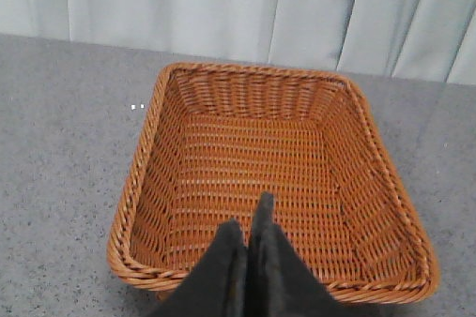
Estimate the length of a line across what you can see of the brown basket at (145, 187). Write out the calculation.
Actual size ≈ 24.4 cm
Edge pixels: (128, 174), (405, 190)
Size in the image = √((405 - 128)² + (190 - 174)²) = 277 px
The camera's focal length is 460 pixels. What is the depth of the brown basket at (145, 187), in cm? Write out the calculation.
Depth = focal length × actual size / size in the image = 460 × 24.4 / 277 = 40.5 cm
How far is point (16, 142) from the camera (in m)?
0.514
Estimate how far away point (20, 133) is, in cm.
52.8
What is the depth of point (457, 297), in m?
0.409
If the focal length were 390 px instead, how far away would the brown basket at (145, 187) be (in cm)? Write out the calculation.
Depth = focal length × actual size / size in the image = 390 × 24.4 / 277 = 34.4 cm
